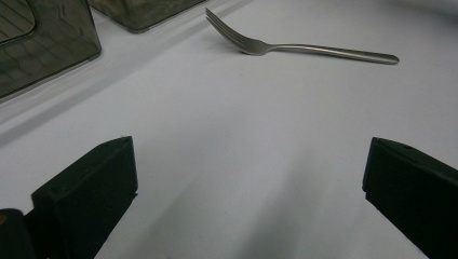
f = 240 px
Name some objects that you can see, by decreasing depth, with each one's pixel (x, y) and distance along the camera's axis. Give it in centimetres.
silver metal fork: [251, 46], 21.0 cm
clear plastic container: [40, 40], 14.0 cm

